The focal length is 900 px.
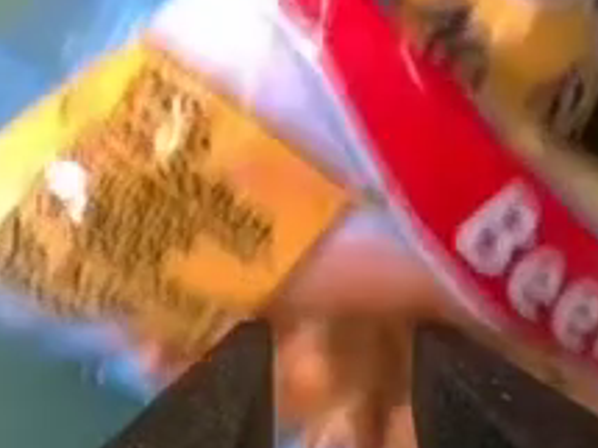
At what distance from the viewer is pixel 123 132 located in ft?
0.348

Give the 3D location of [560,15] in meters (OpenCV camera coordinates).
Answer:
(0.031, -0.025, 0.107)

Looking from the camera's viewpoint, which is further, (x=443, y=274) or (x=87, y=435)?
(x=87, y=435)

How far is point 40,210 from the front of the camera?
10.7 cm

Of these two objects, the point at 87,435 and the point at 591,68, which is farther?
the point at 87,435

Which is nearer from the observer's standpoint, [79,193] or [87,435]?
[79,193]

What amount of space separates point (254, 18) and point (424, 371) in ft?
0.147

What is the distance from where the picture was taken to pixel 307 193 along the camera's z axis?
10.8 centimetres

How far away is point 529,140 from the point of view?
0.109m

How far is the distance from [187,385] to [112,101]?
3.8 centimetres

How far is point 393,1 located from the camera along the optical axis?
108 millimetres

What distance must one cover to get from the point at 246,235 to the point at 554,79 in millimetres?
42

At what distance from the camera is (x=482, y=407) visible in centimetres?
8.3

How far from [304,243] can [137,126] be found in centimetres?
2.4

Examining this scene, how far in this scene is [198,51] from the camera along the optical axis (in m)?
0.106

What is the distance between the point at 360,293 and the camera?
0.112m

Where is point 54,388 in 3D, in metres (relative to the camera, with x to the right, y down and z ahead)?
(-0.038, 0.025, 0.138)

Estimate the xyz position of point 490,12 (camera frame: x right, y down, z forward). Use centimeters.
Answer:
(2.2, -2.5, 10.6)

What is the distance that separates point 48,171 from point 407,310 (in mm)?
47

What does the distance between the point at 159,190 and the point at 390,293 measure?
1.22 inches

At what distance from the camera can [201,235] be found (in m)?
0.108
